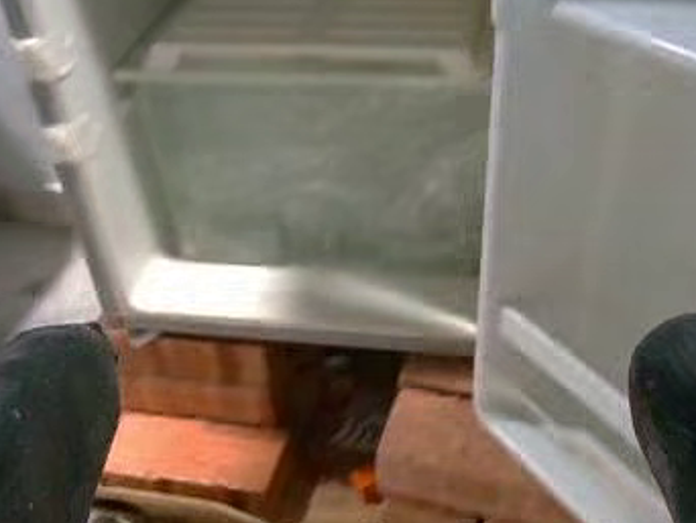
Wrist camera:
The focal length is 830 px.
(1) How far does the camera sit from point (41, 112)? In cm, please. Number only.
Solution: 73.8
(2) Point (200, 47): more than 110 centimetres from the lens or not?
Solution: no
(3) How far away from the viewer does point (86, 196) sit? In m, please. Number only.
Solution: 0.793
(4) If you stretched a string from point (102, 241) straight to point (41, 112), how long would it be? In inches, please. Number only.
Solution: 5.7
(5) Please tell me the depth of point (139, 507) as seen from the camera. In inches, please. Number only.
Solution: 35.7
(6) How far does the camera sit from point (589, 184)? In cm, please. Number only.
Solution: 51.4
